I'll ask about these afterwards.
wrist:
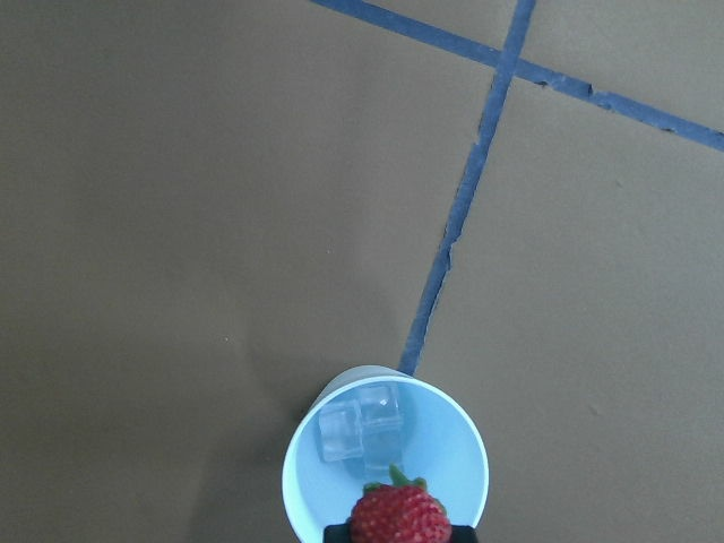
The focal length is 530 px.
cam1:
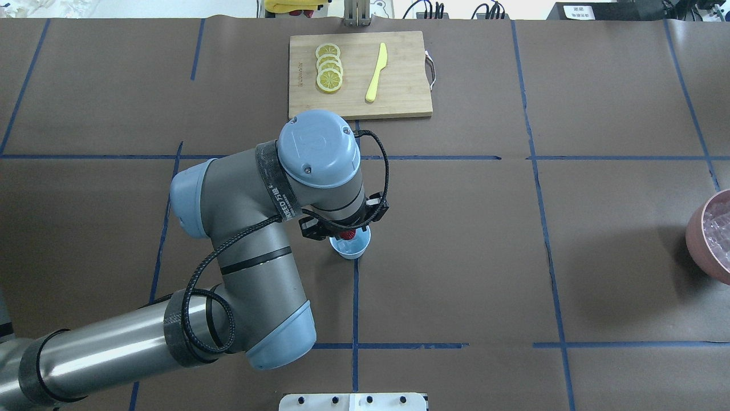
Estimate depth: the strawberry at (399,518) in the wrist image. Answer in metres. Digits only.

0.147

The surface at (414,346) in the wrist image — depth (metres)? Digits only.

0.284

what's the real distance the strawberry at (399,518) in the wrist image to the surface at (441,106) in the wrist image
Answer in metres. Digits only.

0.212

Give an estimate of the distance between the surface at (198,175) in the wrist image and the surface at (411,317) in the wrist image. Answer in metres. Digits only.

0.135

